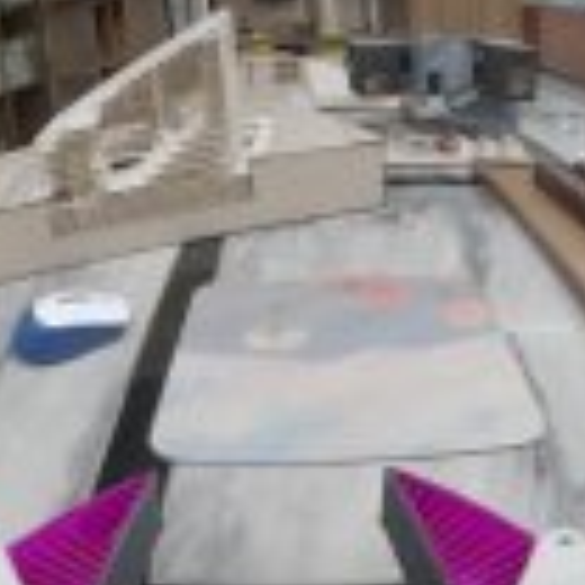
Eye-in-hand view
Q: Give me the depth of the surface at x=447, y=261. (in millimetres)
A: ~484 mm.
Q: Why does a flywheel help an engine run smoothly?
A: Its spinning mass stores energy and evens out changes in speed between power strokes.
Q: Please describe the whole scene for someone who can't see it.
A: A gripper with two magenta, ribbed fingers reaches over a grey marbled surface, where a pastel mat lies in the middle and a blue and white computer mouse sits to its left. Behind them is a pale structure with a tall, slanted, lattice-like piece. Further back, the room is blurry, with dark boxy objects and shelves.
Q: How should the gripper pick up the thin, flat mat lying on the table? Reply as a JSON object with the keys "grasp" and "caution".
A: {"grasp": "Lift one edge slightly, then pinch it between the two jaws", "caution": "Avoid pressing the jaw tips hard into the table or creasing the mat"}
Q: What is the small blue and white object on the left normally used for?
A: Moving a computer's pointer
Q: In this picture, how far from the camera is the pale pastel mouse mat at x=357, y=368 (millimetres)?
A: ~349 mm.
